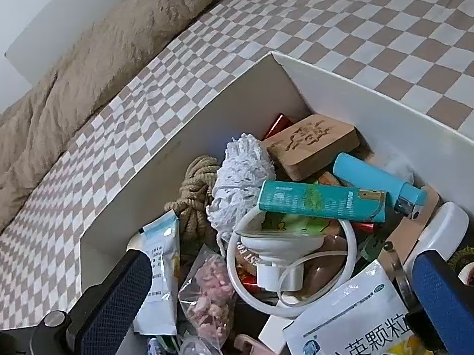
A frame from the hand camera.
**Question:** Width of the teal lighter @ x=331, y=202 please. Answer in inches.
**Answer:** 0.8in.

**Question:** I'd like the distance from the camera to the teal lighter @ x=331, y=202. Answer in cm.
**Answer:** 18.4cm.

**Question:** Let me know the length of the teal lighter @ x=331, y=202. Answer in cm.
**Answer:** 7.9cm.

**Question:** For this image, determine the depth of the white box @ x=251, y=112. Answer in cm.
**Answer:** 28.1cm.

